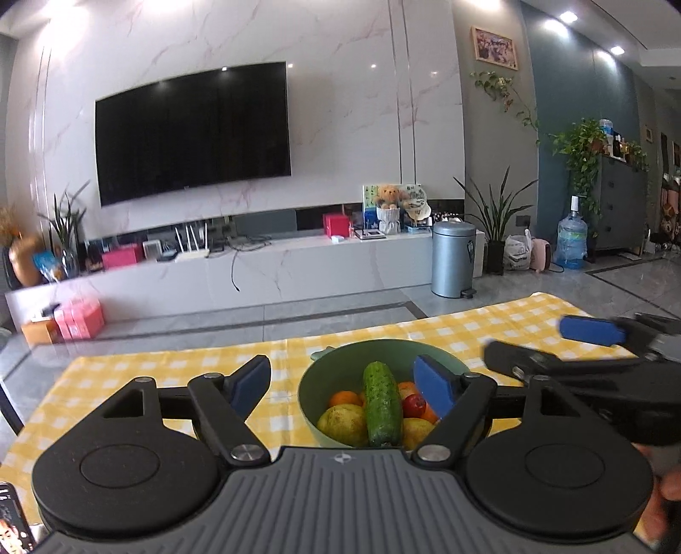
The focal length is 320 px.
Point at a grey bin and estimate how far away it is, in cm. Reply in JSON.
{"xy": [452, 237], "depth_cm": 160.1}
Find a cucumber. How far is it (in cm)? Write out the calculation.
Pixel: (384, 402)
Edges: (365, 405), (401, 402)
Apparent size = sqrt((401 - 365)^2 + (405 - 402)^2) = 36 px
Physical size ≈ 3.4 cm
Depth = focal length * physical size / apparent size = 320 * 3.4 / 36 = 30.2 cm
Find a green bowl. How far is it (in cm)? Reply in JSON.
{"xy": [336, 370], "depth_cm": 38.9}
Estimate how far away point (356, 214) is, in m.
1.969
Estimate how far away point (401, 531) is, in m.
0.040
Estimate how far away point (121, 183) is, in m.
1.469
